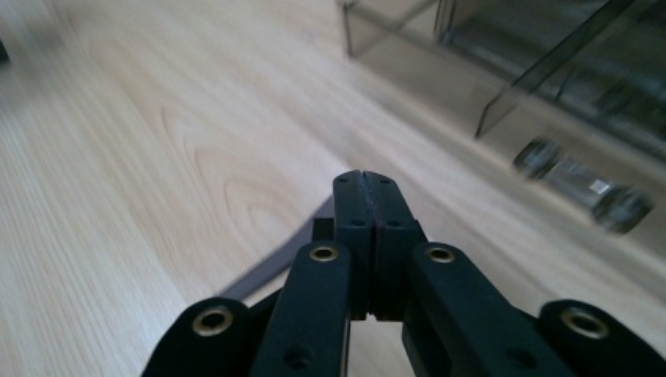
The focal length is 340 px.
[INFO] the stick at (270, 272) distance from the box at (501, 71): 0.171 m.
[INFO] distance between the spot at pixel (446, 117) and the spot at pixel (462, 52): 0.057 m.
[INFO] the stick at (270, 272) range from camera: 0.142 m.
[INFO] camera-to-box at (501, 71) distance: 0.198 m.
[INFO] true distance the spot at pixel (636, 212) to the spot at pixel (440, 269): 0.066 m.
